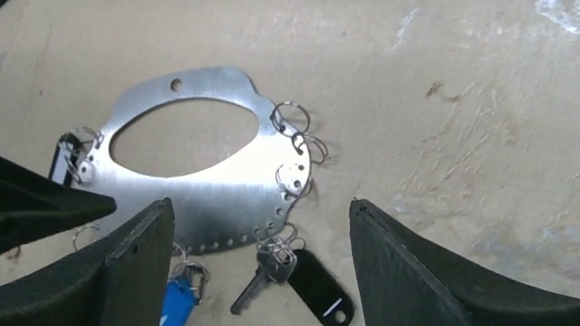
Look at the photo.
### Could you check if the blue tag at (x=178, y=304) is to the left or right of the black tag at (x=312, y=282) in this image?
Left

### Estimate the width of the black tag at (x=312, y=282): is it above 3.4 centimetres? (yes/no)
No

